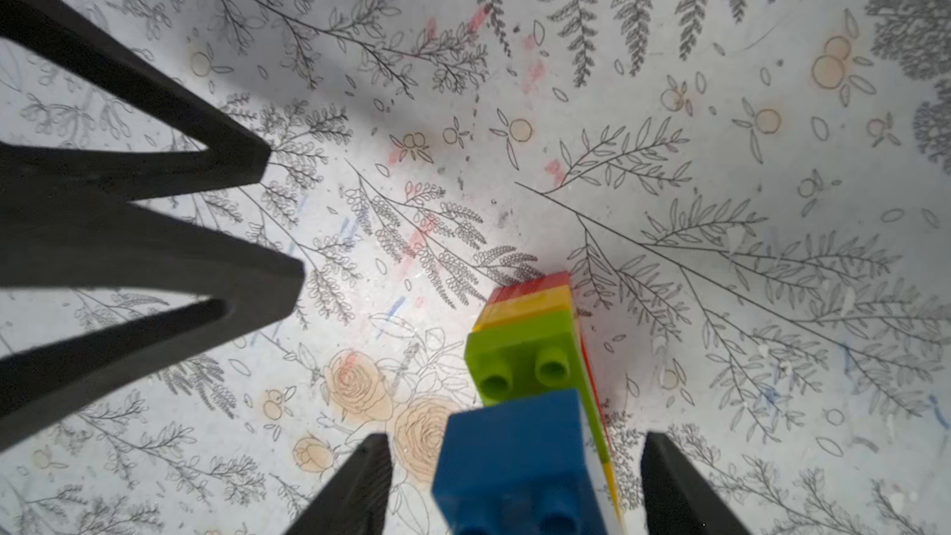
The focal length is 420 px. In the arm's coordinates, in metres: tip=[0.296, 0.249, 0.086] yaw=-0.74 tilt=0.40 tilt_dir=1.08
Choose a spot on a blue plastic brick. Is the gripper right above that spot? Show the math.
Blue plastic brick: pixel (523, 495)
Going straight down, the gripper lands at: (517, 455)
Error right in the image ~ 0.002 m
Error up in the image ~ 0.002 m
Image right, in the arm's axes = (cos(yaw), sin(yaw)) = (cos(-0.74), sin(-0.74)) = (0.738, -0.674)
Image up, in the arm's axes = (-sin(yaw), cos(yaw)) = (0.674, 0.738)
Move = error right * image right + error up * image up = 0.002 * (0.738, -0.674) + 0.002 * (0.674, 0.738) = (0.003, 0.000) m
Target = tip + move = (0.296, 0.249) + (0.003, 0.000) = (0.299, 0.249) m
Distance to move = sqrt(0.003**2 + 0.000**2) = 0.003 m
Lined up (within 0.02 m)? 0.003 < 0.02, so yes
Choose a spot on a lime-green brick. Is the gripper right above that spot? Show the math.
Lime-green brick: pixel (523, 356)
Going straight down, the gripper lands at: (517, 455)
Error right in the image ~ -0.001 m
Error up in the image ~ 0.013 m
Image right, in the arm's axes = (cos(yaw), sin(yaw)) = (cos(-0.74), sin(-0.74)) = (0.738, -0.674)
Image up, in the arm's axes = (-sin(yaw), cos(yaw)) = (0.674, 0.738)
Move = error right * image right + error up * image up = -0.001 * (0.738, -0.674) + 0.013 * (0.674, 0.738) = (0.008, 0.010) m
Target = tip + move = (0.296, 0.249) + (0.008, 0.010) = (0.304, 0.259) m
Distance to move = sqrt(0.008**2 + 0.010**2) = 0.013 m
Lined up (within 0.02 m)? 0.013 < 0.02, so yes
